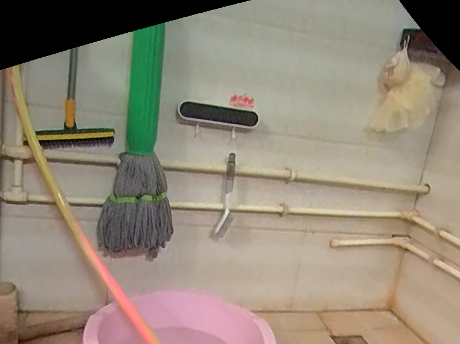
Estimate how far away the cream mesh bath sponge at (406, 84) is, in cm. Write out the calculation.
Opposite edges: (428, 64), (376, 131)
True size ≈ 26.1 cm
Size in the image = √((428 - 376)² + (131 - 64)²) = 85 px
Focal length ≈ 390 px
Depth = focal length · true size / size in the image = 390 · 26.1 / 85 = 119.8 cm
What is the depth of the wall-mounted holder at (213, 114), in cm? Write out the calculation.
Opposite edges: (177, 108), (258, 121)
True size ≈ 22.9 cm
Size in the image = √((258 - 177)² + (121 - 108)²) = 82 px
Depth = focal length · true size / size in the image = 390 · 22.9 / 82 = 108.9 cm
